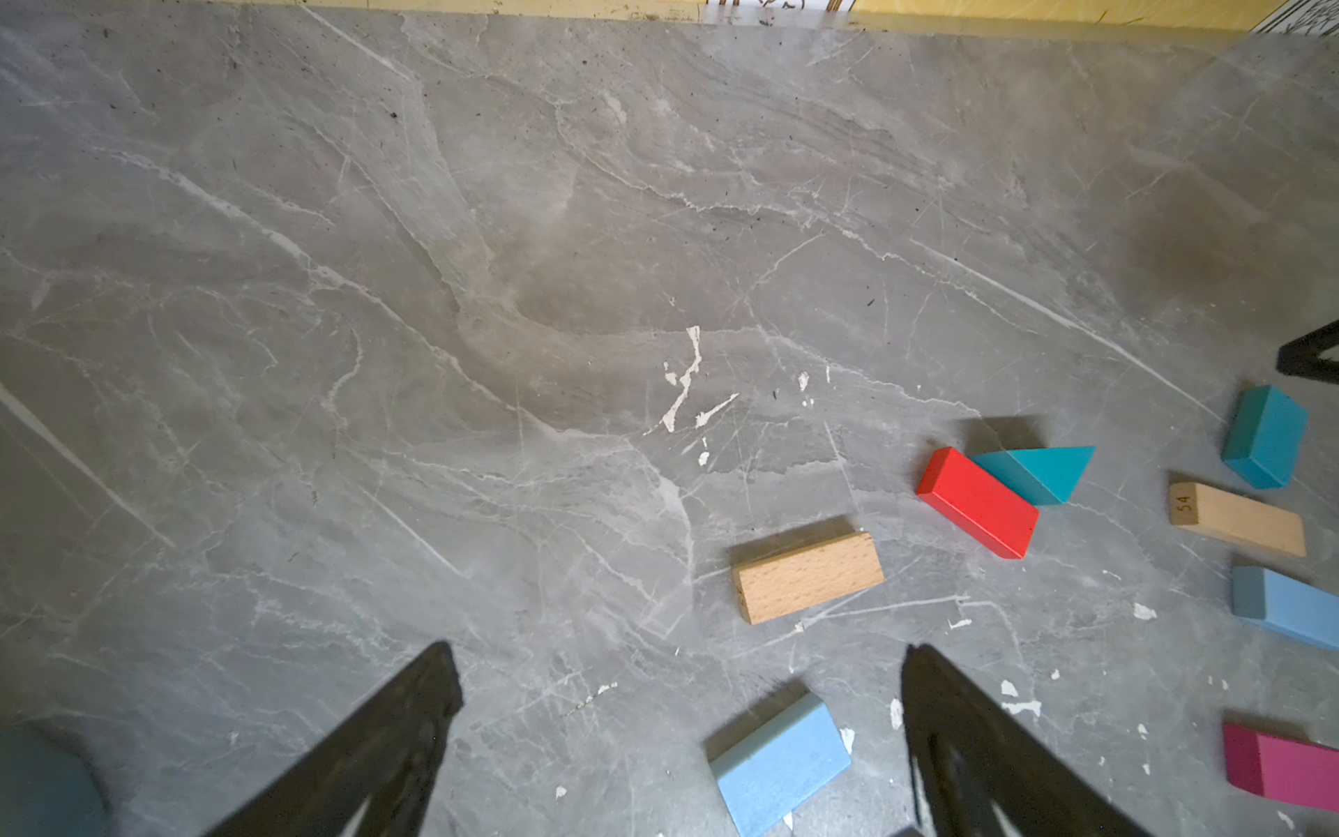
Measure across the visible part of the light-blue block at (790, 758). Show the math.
Physical span ≈ 5.9 cm
Edge pixels: (726, 806), (836, 726)
Apparent span = √((836 - 726)² + (806 - 726)²) = 136 px
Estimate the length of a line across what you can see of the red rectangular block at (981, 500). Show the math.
Physical span ≈ 3.2 cm
Edge pixels: (962, 528), (997, 480)
Apparent span = √((997 - 962)² + (528 - 480)²) = 59 px
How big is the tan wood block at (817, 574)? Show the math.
Physical span ≈ 7.5 cm
Edge pixels: (739, 597), (877, 557)
Apparent span = √((877 - 739)² + (597 - 557)²) = 144 px
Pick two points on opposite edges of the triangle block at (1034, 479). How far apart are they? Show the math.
Physical span ≈ 3.1 cm
Edge pixels: (1033, 449), (1035, 505)
Apparent span = √((1035 - 1033)² + (505 - 449)²) = 56 px
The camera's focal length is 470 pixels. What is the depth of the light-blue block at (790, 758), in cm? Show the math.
Depth = focal length · physical span / apparent span = 470 · 5.9 / 136 = 20.4 cm
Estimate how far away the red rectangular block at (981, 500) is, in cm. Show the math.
Depth = focal length · physical span / apparent span = 470 · 3.2 / 59 = 25.5 cm
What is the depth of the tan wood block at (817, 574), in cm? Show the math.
Depth = focal length · physical span / apparent span = 470 · 7.5 / 144 = 24.5 cm
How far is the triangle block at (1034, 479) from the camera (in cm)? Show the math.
Depth = focal length · physical span / apparent span = 470 · 3.1 / 56 = 26.0 cm
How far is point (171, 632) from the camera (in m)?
0.199
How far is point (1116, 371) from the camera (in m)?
0.306
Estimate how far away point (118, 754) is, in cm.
18.7
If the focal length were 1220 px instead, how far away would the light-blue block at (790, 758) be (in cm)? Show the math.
Depth = focal length · physical span / apparent span = 1220 · 5.9 / 136 = 52.9 cm
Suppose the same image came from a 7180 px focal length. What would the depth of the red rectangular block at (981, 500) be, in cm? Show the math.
Depth = focal length · physical span / apparent span = 7180 · 3.2 / 59 = 389.4 cm
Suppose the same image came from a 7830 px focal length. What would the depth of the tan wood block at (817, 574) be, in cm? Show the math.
Depth = focal length · physical span / apparent span = 7830 · 7.5 / 144 = 407.8 cm
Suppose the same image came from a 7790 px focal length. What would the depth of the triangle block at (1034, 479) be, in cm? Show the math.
Depth = focal length · physical span / apparent span = 7790 · 3.1 / 56 = 431.2 cm
